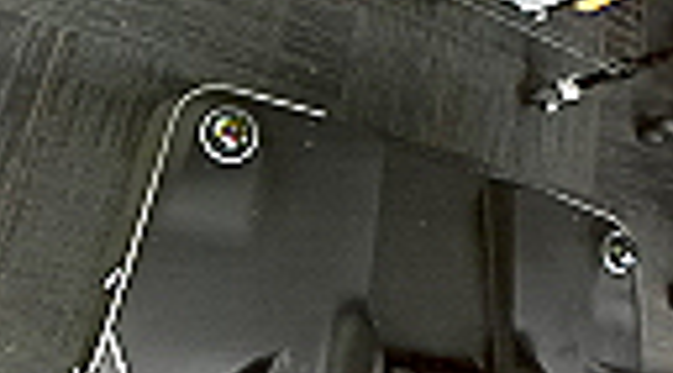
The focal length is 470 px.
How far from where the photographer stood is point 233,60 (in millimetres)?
740

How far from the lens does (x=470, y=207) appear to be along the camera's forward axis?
0.60 meters

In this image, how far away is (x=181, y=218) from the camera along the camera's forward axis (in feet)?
1.41

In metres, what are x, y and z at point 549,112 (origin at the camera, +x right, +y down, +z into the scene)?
(0.454, -0.157, 0.989)

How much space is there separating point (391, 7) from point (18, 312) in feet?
2.46

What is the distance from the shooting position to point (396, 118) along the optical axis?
2.766 feet

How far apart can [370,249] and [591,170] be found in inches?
29.31

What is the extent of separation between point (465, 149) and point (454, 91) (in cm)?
11.3

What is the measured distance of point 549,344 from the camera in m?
0.56

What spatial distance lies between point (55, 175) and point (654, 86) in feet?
4.21

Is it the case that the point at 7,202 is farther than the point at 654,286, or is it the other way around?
the point at 654,286

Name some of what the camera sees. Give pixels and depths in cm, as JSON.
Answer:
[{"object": "floor", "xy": [28, 181], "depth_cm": 61.8}]

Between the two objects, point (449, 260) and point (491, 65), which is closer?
point (449, 260)

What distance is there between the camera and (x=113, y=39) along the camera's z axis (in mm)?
675

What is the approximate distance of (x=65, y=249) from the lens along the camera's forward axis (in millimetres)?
626

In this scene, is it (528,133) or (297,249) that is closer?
(297,249)

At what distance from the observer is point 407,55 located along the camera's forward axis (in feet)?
2.84

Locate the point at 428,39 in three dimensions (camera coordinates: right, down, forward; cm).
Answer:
(17.6, -28.1, 88.8)
